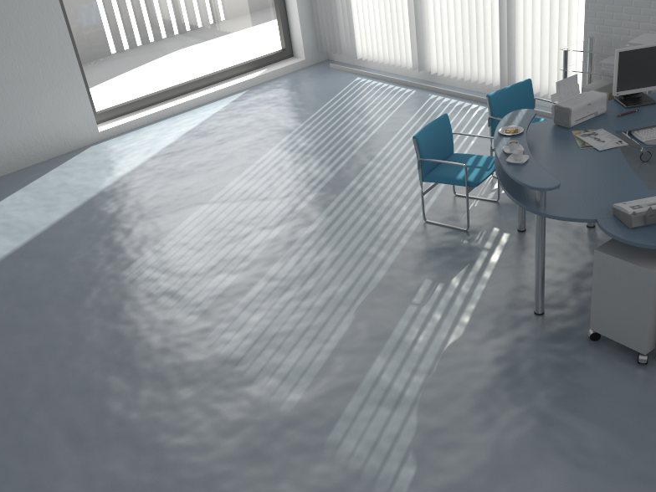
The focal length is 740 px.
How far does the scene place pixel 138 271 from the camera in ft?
18.9

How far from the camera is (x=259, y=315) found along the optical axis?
5.00 meters

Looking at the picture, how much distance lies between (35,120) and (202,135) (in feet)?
5.91

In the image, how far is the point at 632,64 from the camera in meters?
5.17

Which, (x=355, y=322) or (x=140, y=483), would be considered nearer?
(x=140, y=483)

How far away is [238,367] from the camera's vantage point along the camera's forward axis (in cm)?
453

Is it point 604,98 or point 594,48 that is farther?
point 594,48

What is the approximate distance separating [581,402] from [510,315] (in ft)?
2.78

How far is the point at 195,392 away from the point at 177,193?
2.97m

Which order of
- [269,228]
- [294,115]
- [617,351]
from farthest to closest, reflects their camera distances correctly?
[294,115], [269,228], [617,351]

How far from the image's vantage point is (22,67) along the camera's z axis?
7.79 m

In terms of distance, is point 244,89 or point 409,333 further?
point 244,89

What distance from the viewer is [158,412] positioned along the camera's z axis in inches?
168

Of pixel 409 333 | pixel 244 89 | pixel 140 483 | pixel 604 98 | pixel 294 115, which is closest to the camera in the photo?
pixel 140 483

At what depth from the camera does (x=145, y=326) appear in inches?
199

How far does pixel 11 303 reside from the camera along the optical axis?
559cm

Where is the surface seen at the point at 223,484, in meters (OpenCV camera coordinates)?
(-0.53, 1.21, 3.72)

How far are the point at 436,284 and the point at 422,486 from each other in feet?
5.78

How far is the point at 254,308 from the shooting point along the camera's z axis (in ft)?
16.7

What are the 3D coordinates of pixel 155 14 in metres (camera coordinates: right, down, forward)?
(-2.06, -2.75, 8.85)

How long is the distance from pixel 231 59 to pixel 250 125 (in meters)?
1.78

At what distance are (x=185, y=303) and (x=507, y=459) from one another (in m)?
2.58

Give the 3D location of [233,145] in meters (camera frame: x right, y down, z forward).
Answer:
(-1.01, -1.07, 7.86)
